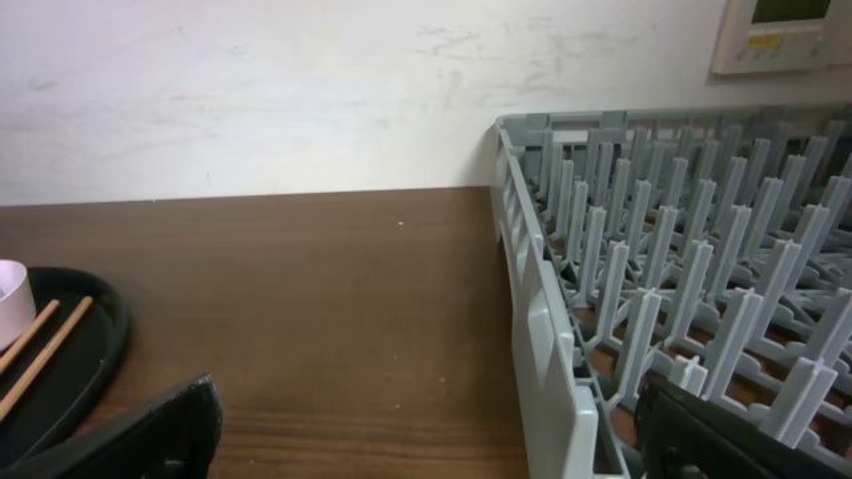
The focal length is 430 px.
Is the round black tray located at (63, 393) still farther away than 400 millimetres along the line the tool tip is pointing? Reply YES or NO.
NO
Should the hand be moved left or right to match up with the round black tray located at (63, 393)?
left
